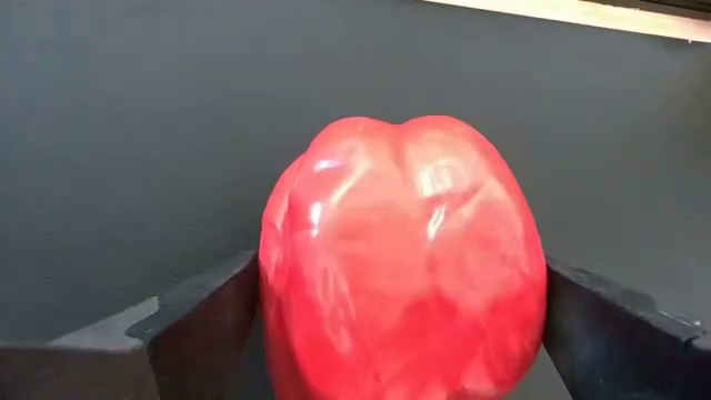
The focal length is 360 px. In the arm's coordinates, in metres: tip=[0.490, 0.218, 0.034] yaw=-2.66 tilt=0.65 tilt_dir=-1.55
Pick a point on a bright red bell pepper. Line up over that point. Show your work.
Bright red bell pepper: pixel (406, 256)
Going straight down, the gripper lands at: (391, 266)
Error right in the image ≈ -0.008 m, after correcting for the viewing angle (in raw pixels, the point is right of the landing spot)
Error up in the image ≈ 0.001 m
Image right, in the arm's axes = (cos(yaw), sin(yaw)) = (cos(-2.66), sin(-2.66)) = (-0.886, -0.463)
Image up, in the arm's axes = (-sin(yaw), cos(yaw)) = (0.463, -0.886)
Move = error right × image right + error up × image up = -0.008 × (-0.886, -0.463) + 0.001 × (0.463, -0.886) = (0.008, 0.003) m
Target = tip + move = (0.490, 0.218) + (0.008, 0.003) = (0.498, 0.221) m
Length of the move = √(0.008² + 0.003²) = 0.009 m
Lined up before moving (within 0.02 m)? 0.009 < 0.02, so yes
